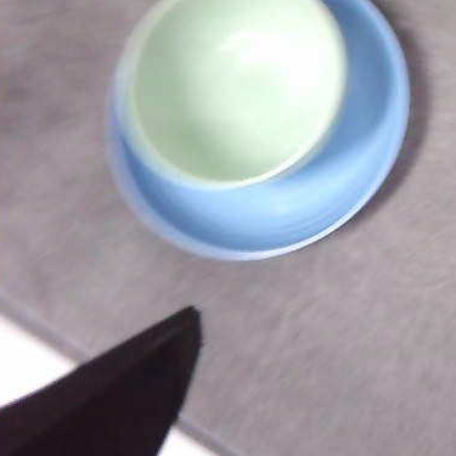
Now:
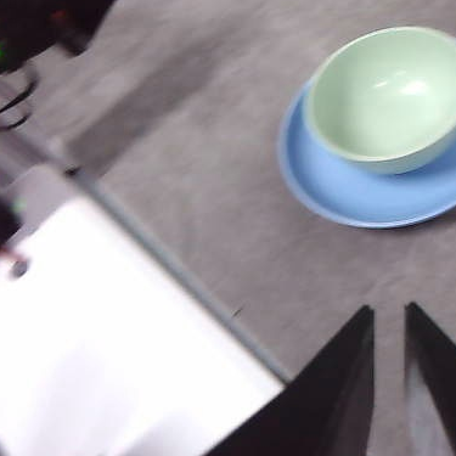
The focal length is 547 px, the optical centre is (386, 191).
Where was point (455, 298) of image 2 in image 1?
[378, 318]
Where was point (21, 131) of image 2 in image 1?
out of view
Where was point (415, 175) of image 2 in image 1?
[303, 170]
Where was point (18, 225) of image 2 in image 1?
out of view
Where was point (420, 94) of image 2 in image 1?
[283, 53]
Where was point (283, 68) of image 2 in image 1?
[94, 31]
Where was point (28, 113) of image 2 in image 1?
out of view
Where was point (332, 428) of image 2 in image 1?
on the gripper
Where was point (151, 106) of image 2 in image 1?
out of view
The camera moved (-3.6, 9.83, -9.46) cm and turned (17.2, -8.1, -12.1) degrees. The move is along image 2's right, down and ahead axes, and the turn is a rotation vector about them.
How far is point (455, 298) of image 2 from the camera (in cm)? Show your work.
Match in image 1: (378, 318)
Lens distortion: small
Corrected for the turn = (378, 318) rotated by (-17.2, 8.1, 12.1) degrees = (411, 514)
Disparity in y = 514 − 298 = 216 px
Pixels from centre = 514 − 191 = 323 px
Depth = (focal length × move down − pixels from centre × move ahead) ÷ disparity = (547 × 9.83 − 323 × (-9.46)) ÷ 216 = (5377.01 − (-3055.58)) ÷ 216 = 8432.59 ÷ 216 = 39.0 cm
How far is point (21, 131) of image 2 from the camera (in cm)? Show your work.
Match in image 1: out of view, so can't triangulate
Depth ≈ 58.6 cm
